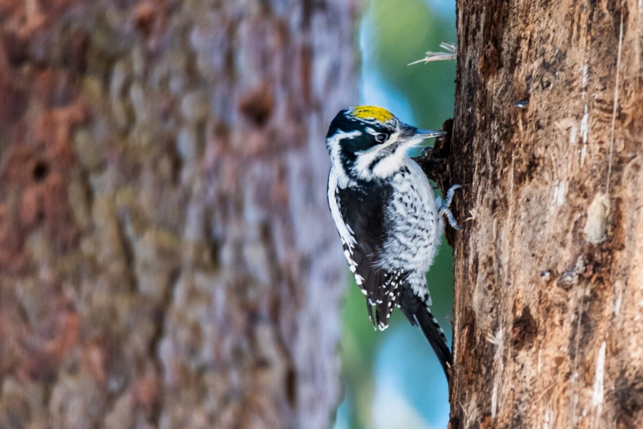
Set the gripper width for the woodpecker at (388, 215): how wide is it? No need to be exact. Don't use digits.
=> three inches
